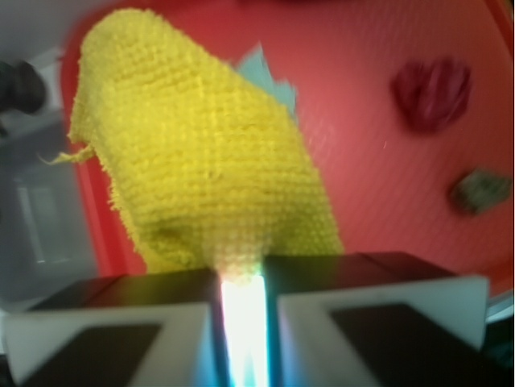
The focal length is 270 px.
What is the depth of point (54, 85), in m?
0.23
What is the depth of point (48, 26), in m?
0.20
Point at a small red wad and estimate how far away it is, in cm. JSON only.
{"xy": [433, 93], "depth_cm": 15.7}
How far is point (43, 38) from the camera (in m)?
0.21
